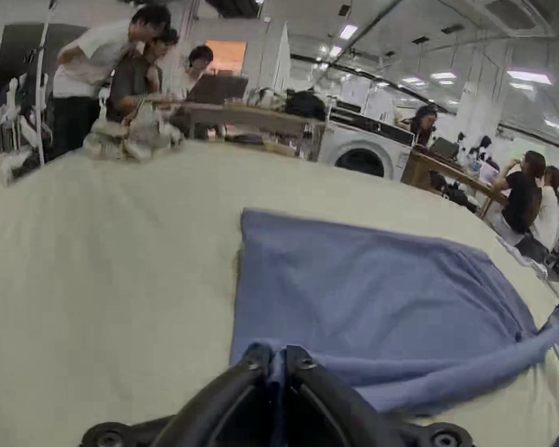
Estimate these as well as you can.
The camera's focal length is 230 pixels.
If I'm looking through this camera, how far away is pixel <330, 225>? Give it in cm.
42.5 cm.
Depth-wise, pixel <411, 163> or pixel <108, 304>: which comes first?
Pixel <108, 304>.
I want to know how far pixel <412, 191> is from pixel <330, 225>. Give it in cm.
81.7 cm.
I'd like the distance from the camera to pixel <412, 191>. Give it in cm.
100.0 cm.
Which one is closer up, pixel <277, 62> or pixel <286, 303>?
Pixel <286, 303>.
